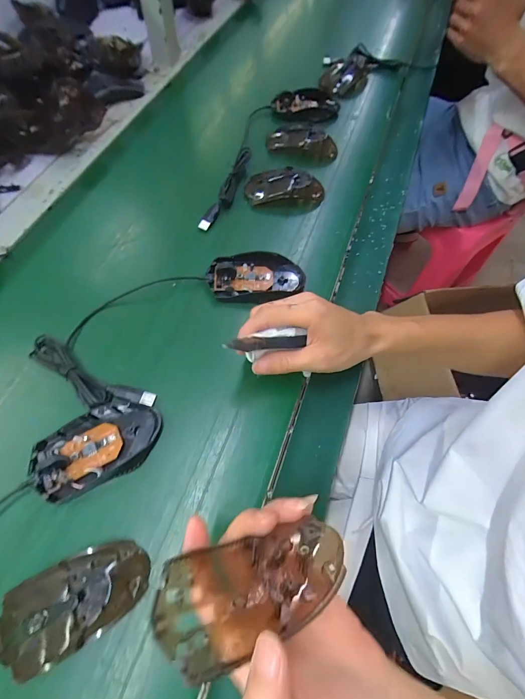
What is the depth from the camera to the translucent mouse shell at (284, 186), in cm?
45.8
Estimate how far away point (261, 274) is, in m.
0.370
